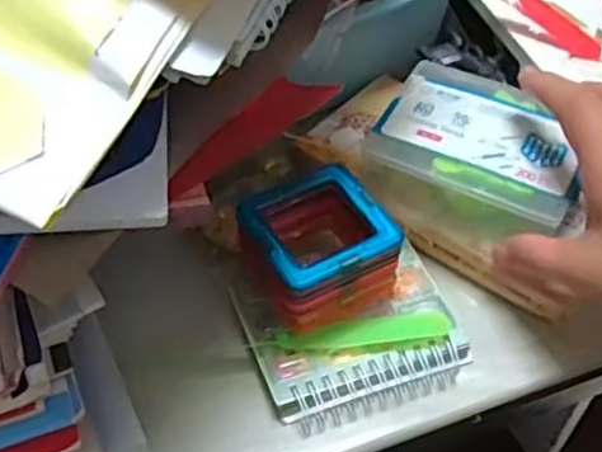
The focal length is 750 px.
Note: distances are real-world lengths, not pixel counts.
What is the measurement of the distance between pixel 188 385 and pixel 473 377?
0.149 meters

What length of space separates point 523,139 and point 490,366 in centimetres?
12.2

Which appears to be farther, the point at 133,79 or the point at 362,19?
the point at 362,19

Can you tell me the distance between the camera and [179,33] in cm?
24.2

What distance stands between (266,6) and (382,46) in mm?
221

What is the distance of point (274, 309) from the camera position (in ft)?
1.317

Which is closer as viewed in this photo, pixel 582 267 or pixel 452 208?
pixel 582 267

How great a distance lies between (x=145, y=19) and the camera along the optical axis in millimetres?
238

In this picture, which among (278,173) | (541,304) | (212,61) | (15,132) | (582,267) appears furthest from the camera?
(278,173)

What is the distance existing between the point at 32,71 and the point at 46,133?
24mm

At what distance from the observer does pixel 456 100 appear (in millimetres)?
427

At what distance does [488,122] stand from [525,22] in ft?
0.337

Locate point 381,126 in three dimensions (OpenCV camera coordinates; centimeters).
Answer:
(4.4, -5.5, 41.9)

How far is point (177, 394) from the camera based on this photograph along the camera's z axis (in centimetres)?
38.3

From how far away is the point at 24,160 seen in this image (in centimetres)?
21.4

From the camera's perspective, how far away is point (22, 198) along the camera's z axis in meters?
0.207

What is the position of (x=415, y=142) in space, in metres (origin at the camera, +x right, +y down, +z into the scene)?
(0.061, -0.045, 0.410)

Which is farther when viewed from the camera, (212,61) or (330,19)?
(330,19)

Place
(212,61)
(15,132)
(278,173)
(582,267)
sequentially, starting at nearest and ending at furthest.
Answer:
(15,132), (212,61), (582,267), (278,173)

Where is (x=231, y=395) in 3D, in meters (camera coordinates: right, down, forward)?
(-0.036, 0.088, 0.381)

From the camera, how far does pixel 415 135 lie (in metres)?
0.411

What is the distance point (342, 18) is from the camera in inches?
17.27

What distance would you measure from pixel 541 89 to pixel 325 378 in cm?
17.8
